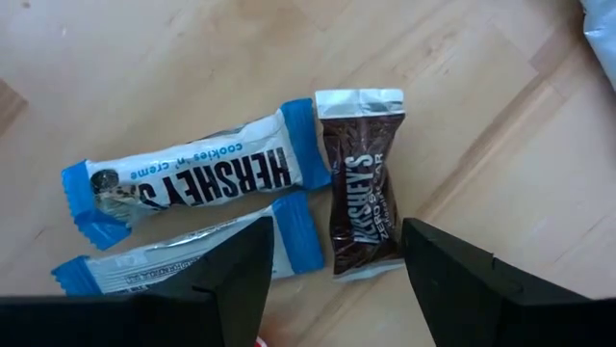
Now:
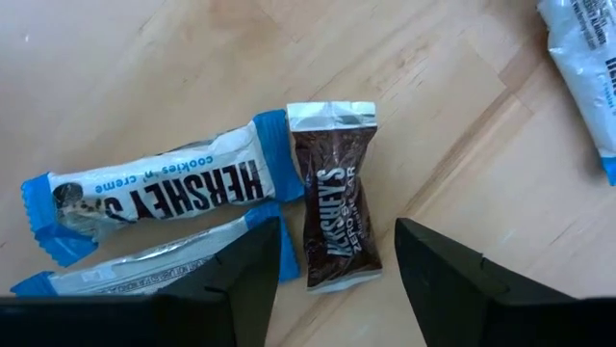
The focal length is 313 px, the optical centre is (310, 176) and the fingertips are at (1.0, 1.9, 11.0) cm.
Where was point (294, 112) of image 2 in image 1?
[322, 99]
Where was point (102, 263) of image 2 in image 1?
[135, 248]
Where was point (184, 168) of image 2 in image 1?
[214, 155]
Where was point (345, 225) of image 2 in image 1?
[373, 212]
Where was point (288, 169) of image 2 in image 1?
[314, 157]
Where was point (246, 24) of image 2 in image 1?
[273, 14]
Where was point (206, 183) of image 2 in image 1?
[235, 170]
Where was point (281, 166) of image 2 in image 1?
[308, 154]
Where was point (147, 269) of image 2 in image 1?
[178, 255]
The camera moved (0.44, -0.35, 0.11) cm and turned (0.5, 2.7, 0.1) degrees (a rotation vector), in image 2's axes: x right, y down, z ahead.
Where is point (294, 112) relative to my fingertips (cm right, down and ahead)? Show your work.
Same point in image 1: (322, 99)
Lens distortion: small
With the camera's turn undone = (322, 99) rotated by (-0.5, -2.7, -0.1) degrees = (307, 102)
Shift in x = 307 - 294 = 13 px
Pixels from centre = 307 - 310 = -3 px
Depth = (focal length * move right - pixels from centre * move ahead) / shift = (313 * 0.44 - (-3) * 0.11) / 13 = (137.72 - (-0.33)) / 13 = 138.05 / 13 = 10.6 cm
Right of the camera = (x - centre x) * depth / focal length = (294 - 310) * 10.6 / 313 = -0.5 cm
Down from the camera = (y - centre y) * depth / focal length = (112 - 176) * 10.6 / 313 = -2.2 cm
Offset = (right, down, depth) - fingertips = (-0.5, -2.2, 10.6) - (1.0, 1.9, 11.0) = (-1.5, -4.1, -0.4) cm
If I closed now, would that point be between the fingertips? no
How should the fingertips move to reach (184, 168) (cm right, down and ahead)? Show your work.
Same point in image 1: (214, 155)
Lens distortion: small
With the camera's turn undone = (214, 155) rotated by (-0.5, -2.7, -0.1) degrees = (198, 158)
Shift in x = 198 - 184 = 14 px
Pixels from centre = 198 - 310 = -112 px
Depth = (focal length * move right - pixels from centre * move ahead) / shift = (313 * 0.44 - (-112) * 0.11) / 14 = (137.72 - (-12.32)) / 14 = 150.04 / 14 = 10.7 cm
Right of the camera = (x - centre x) * depth / focal length = (184 - 310) * 10.7 / 313 = -4.3 cm
Down from the camera = (y - centre y) * depth / focal length = (168 - 176) * 10.7 / 313 = -0.3 cm
Offset = (right, down, depth) - fingertips = (-4.3, -0.3, 10.7) - (1.0, 1.9, 11.0) = (-5.3, -2.2, -0.3) cm
If I closed now, would that point be between the fingertips? no
